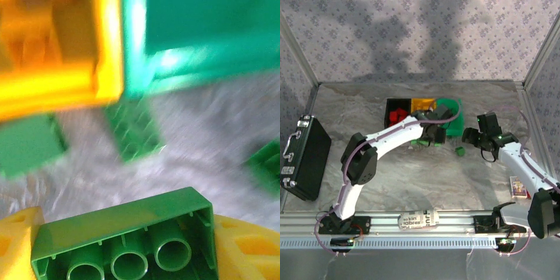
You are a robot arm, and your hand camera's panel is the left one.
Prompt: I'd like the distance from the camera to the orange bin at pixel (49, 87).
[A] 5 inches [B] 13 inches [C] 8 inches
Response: [A] 5 inches

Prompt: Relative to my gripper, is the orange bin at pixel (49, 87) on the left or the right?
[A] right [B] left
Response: [B] left

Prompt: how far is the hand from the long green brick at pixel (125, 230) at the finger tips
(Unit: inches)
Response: 1 inch.

